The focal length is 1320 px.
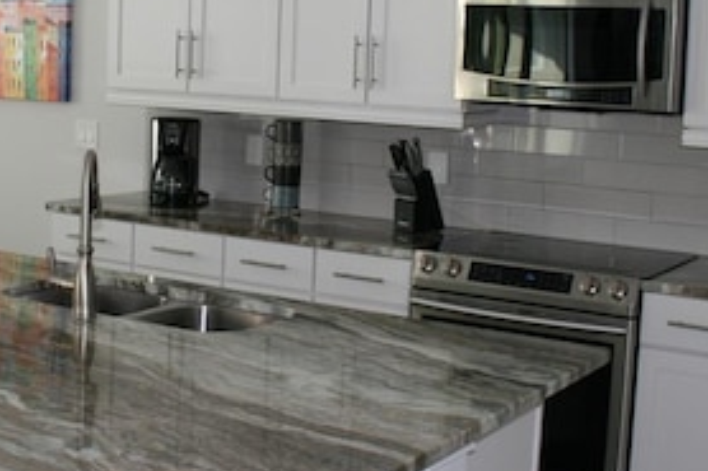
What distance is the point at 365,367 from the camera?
8.89ft

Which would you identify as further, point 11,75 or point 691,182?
point 11,75

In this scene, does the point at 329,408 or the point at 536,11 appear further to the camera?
the point at 536,11

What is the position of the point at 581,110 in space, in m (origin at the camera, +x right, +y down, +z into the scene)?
(0.72, -0.40, 4.28)

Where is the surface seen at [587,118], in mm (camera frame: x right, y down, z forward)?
(802, -409, 4664)

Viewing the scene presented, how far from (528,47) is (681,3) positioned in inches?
19.0

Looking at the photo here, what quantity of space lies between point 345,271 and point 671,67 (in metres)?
1.24

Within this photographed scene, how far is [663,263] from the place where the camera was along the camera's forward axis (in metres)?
4.30

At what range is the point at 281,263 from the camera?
15.2 feet

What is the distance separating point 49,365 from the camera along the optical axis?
2.61 metres

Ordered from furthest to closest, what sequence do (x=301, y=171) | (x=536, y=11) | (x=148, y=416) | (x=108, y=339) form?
(x=301, y=171), (x=536, y=11), (x=108, y=339), (x=148, y=416)

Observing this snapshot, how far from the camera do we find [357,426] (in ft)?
7.58

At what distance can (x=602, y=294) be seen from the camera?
4061 mm

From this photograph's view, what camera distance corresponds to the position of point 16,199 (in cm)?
602

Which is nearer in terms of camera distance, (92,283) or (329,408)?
(329,408)

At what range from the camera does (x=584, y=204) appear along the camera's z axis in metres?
4.71

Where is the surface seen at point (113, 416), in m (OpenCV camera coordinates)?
(-0.42, 0.32, 2.30)

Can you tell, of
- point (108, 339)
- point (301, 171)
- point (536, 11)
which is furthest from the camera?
point (301, 171)

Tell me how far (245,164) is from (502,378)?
2839 mm

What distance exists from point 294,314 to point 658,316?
53.7 inches

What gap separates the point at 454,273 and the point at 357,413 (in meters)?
1.93

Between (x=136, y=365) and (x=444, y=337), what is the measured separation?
29.4 inches

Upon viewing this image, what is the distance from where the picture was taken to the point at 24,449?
2097mm
